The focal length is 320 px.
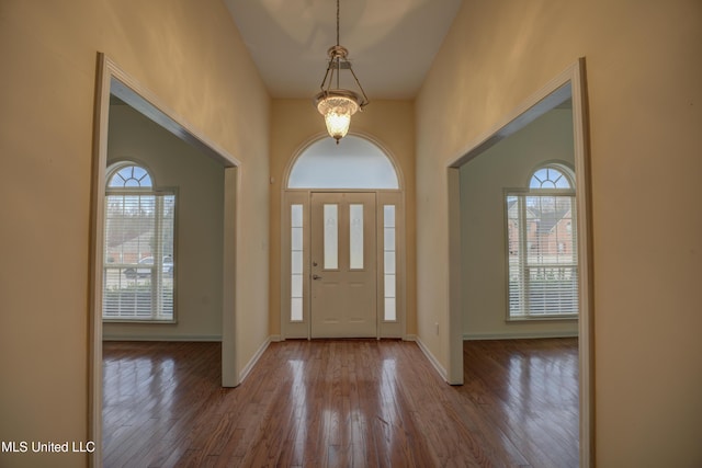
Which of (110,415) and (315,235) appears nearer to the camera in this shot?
(110,415)

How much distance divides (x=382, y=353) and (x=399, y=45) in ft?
11.3

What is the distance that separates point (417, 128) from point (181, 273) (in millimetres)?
3810

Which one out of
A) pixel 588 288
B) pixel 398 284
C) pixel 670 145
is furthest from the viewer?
pixel 398 284

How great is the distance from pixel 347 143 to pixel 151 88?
122 inches

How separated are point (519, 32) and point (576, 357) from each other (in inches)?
142

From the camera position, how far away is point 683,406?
1.04m

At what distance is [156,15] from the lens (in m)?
1.79

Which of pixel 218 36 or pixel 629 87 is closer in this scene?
pixel 629 87

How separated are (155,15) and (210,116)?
78 centimetres

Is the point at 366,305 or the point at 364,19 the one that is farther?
the point at 366,305

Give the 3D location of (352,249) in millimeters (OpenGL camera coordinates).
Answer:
(23, -217, -4562)

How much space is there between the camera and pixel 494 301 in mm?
4543

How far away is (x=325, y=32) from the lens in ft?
10.2

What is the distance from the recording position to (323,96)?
8.14 feet

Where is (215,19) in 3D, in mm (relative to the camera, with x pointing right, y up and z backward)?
(-1091, 1732, -2600)

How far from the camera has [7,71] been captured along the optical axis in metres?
1.00

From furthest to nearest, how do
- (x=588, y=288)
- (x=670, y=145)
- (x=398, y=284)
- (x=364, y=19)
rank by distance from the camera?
1. (x=398, y=284)
2. (x=364, y=19)
3. (x=588, y=288)
4. (x=670, y=145)

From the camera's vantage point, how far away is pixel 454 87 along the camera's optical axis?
3004 millimetres

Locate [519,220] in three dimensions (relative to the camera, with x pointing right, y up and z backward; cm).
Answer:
(241, 19, -462)

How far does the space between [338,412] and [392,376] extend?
878 millimetres

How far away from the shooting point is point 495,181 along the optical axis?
4.62m

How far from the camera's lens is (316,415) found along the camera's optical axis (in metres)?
2.46
